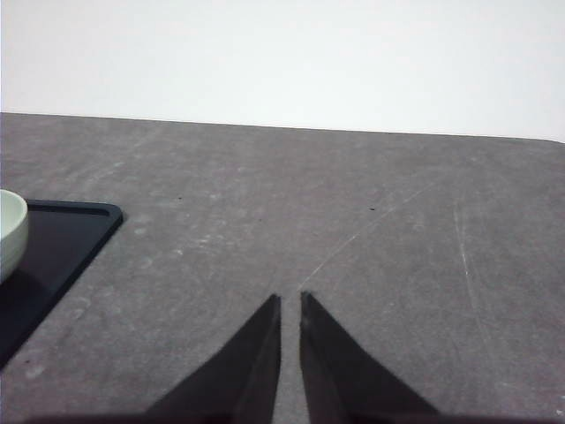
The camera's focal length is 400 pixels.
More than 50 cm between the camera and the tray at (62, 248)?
no
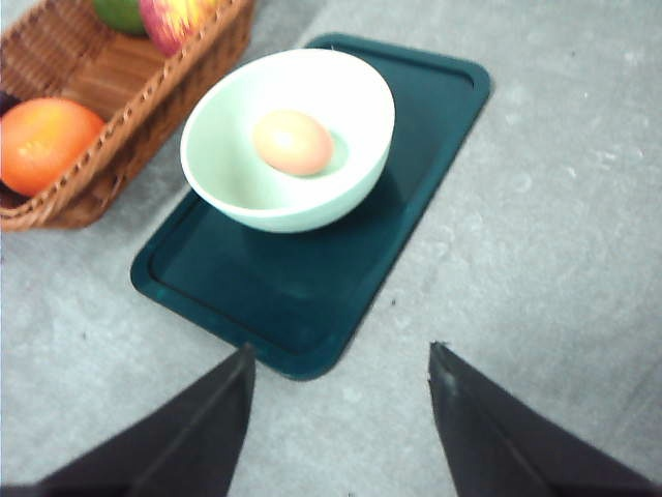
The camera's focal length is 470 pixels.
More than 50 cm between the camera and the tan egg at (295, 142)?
no
